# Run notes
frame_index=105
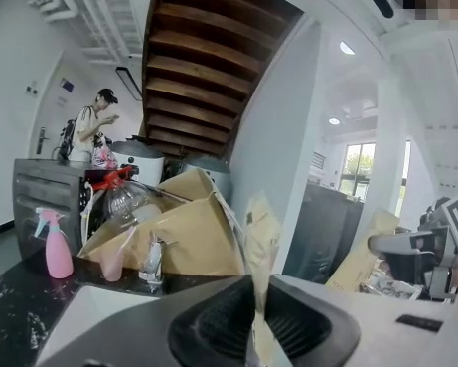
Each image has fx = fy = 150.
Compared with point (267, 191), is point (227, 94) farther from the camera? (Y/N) Y
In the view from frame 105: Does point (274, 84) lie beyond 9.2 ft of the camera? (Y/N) N
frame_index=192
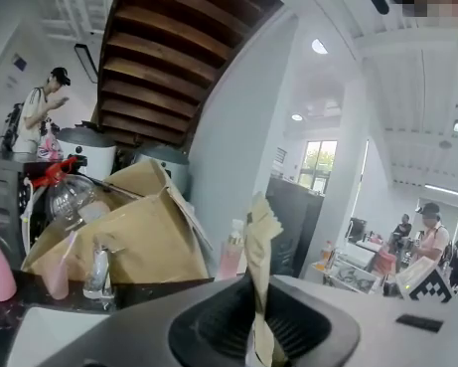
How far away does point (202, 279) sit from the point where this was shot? 1.6 ft
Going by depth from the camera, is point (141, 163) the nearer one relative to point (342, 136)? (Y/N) Y
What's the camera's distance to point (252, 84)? 3.9 ft
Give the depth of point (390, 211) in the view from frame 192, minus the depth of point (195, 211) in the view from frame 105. 9.1 ft
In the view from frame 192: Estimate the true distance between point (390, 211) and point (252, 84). 19.4 ft
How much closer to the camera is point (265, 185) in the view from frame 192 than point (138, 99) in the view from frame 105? 6.3 ft
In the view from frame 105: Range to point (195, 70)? 4.9 ft
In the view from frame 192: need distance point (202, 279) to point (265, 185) 2.0 ft
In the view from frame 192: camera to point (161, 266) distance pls 1.4 ft
